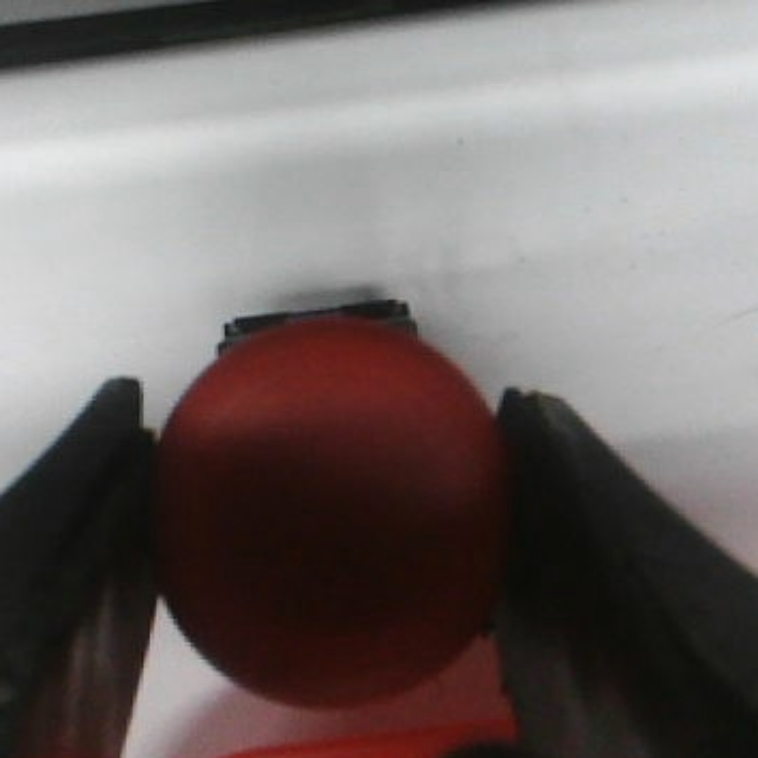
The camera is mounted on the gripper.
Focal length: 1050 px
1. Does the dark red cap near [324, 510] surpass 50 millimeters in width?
No.
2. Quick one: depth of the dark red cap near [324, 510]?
Depth: 103 millimeters.
